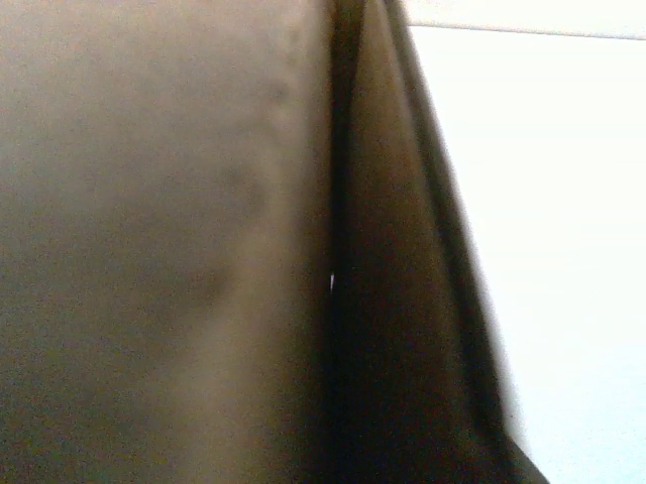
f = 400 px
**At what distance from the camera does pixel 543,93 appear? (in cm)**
The camera is 27.8 cm from pixel 543,93.

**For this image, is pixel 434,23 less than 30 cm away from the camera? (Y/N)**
N

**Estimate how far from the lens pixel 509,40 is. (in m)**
0.319 m from the camera.

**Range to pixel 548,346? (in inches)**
That's 6.8 in.

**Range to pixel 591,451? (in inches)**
The depth is 5.8 in.

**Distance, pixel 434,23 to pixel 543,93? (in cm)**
Straight line: 13.3 cm.

